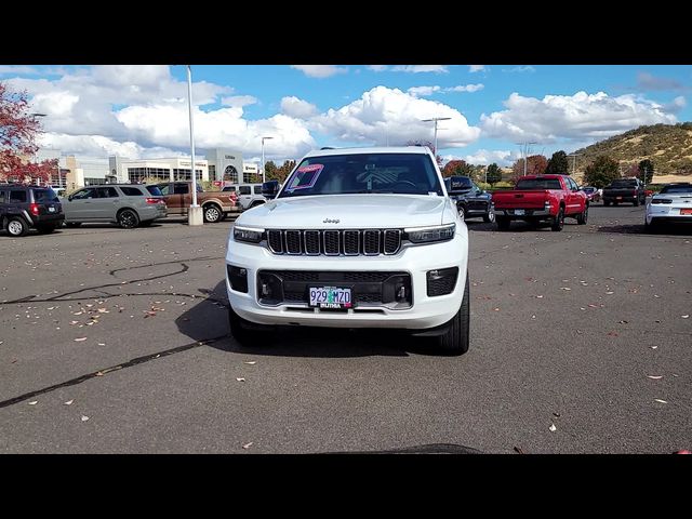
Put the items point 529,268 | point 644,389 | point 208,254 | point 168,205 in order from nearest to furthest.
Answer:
point 644,389
point 529,268
point 208,254
point 168,205

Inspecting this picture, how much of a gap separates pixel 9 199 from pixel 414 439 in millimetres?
19497

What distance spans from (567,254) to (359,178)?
25.2 ft

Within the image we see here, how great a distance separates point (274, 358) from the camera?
462 centimetres

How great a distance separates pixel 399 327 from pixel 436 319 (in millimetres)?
296

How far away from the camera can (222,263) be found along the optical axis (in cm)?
1059

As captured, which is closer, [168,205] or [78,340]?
[78,340]

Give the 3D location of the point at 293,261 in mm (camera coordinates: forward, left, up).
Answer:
(4129, 407, -13)

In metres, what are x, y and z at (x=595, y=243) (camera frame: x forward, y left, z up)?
(13.92, -6.53, 0.41)

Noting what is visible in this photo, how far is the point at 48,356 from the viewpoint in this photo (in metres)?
4.77

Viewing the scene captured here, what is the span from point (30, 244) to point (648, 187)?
211 feet

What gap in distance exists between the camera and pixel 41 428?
331cm

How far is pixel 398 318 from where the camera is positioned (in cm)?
402

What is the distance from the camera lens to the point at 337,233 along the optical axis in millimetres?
4105

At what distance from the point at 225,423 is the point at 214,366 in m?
1.14

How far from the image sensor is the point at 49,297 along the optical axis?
7.40 metres

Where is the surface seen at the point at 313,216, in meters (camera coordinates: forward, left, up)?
(4.24, 0.26, 0.34)

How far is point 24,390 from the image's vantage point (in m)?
3.95

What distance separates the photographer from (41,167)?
2808 cm

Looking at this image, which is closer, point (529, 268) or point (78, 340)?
point (78, 340)

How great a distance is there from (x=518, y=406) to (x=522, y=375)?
620mm

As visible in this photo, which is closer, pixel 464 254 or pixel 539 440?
pixel 539 440

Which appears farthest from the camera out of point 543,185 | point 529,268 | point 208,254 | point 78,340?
point 543,185
